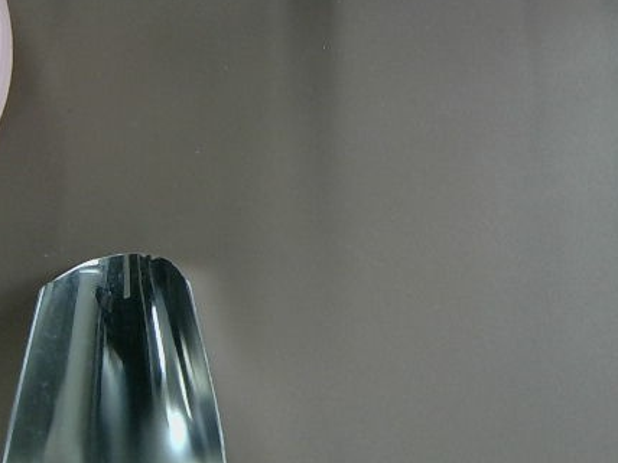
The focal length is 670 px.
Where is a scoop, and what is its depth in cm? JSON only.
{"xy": [113, 420], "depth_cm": 29.9}
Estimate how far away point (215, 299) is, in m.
0.328
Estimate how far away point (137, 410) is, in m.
0.301
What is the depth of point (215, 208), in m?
0.331
